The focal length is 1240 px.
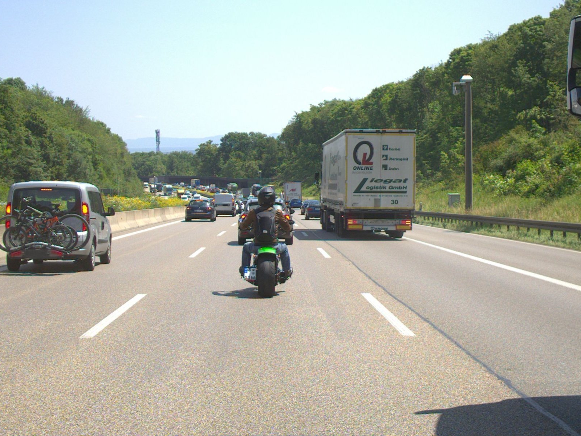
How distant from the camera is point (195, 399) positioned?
374 inches

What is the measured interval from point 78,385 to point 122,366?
1.09 m

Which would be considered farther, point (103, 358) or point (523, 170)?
point (523, 170)

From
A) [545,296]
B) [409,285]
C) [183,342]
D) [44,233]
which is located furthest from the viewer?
[44,233]

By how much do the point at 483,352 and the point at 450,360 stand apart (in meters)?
0.88

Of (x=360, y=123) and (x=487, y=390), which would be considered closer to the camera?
(x=487, y=390)

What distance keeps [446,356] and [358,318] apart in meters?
3.85

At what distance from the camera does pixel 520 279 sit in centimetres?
2371

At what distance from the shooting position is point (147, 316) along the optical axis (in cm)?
1591

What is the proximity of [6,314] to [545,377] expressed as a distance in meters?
8.00

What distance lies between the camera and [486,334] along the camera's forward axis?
14.1 meters

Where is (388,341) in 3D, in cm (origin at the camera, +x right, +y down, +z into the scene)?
(104, 131, 1331)

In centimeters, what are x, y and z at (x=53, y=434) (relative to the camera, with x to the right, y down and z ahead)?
(-153, 139, 802)

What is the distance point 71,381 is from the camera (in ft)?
34.0

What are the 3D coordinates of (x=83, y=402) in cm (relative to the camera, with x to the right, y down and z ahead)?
(-154, 136, 927)

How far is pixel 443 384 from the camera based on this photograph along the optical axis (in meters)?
10.3

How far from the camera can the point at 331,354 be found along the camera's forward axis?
12.2m

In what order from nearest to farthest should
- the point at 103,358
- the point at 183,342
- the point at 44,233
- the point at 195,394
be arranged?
the point at 195,394
the point at 103,358
the point at 183,342
the point at 44,233

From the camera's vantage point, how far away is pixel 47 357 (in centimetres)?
1194

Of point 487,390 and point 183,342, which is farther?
point 183,342

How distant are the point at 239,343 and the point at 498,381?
3.47 metres

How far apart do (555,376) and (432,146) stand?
3376 cm

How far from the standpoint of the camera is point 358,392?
32.4 ft
